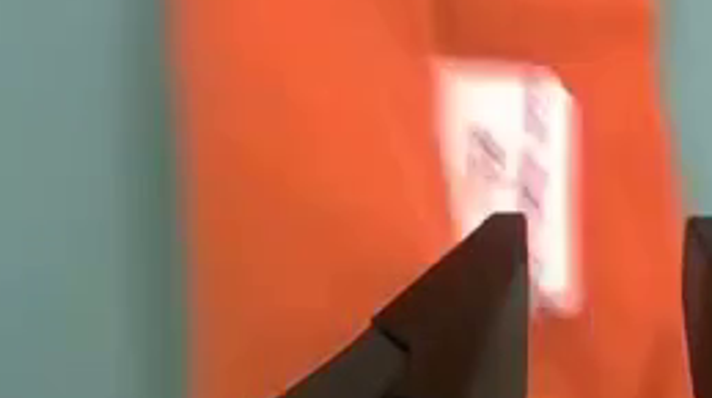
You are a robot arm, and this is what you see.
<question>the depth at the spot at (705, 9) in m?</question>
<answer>0.226</answer>
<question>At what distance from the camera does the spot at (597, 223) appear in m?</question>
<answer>0.200</answer>
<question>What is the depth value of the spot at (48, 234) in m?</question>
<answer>0.191</answer>
